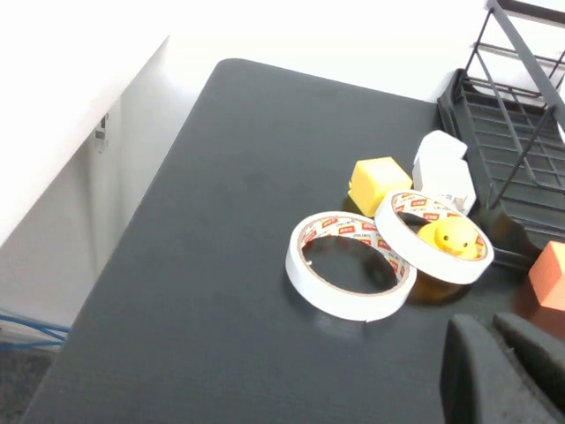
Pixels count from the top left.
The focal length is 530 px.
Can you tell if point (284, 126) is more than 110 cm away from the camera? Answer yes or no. no
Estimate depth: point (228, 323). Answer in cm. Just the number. 33.6
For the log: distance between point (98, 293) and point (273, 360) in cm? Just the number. 11.6
